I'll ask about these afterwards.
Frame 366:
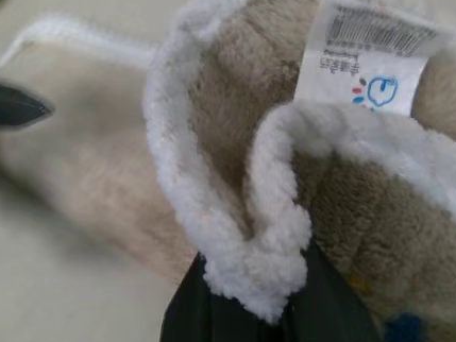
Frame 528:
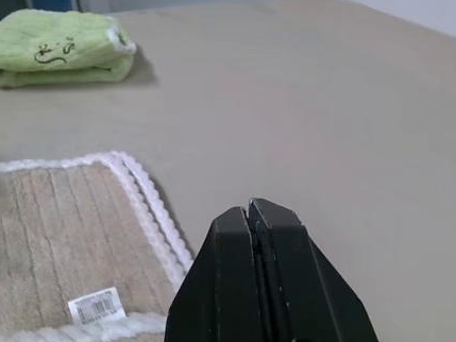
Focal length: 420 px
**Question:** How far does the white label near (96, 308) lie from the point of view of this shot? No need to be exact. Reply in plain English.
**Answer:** The white label near (96, 308) sits 21cm from the camera.

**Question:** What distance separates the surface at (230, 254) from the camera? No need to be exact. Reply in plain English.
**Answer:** The z-distance from the camera to the surface at (230, 254) is 7cm.

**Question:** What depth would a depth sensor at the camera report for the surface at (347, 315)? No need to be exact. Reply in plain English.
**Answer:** Along the camera's viewing axis, the surface at (347, 315) is 6cm out.

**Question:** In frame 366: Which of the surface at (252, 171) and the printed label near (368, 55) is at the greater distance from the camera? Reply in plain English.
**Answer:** Between the surface at (252, 171) and the printed label near (368, 55), the greater distance from the camera belongs to the printed label near (368, 55).

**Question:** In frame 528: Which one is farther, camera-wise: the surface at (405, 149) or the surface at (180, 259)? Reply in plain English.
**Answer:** From the camera's viewpoint, the farther of the surface at (405, 149) and the surface at (180, 259) is the surface at (405, 149).

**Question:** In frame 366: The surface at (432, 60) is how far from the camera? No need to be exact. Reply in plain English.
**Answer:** The camera is separated from the surface at (432, 60) by 11cm.

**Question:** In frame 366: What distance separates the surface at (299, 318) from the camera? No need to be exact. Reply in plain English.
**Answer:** The scene depth at the surface at (299, 318) is 6cm.

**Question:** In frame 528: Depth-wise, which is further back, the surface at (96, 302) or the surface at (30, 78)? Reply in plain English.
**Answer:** Looking at the surface at (96, 302) and the surface at (30, 78), the one further back is the surface at (30, 78).

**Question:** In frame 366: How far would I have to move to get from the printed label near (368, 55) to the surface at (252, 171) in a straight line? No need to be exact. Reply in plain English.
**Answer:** The vector from the printed label near (368, 55) to the surface at (252, 171) has a length of 5cm.

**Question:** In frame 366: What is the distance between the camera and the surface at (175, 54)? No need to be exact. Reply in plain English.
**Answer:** Seen from the camera, the surface at (175, 54) lies at a depth of 8cm.

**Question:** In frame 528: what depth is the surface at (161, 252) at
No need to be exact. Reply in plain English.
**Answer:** The distance from the camera to the surface at (161, 252) is 25cm.

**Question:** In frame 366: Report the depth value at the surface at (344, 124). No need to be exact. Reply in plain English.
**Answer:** The depth of the surface at (344, 124) is 8cm.

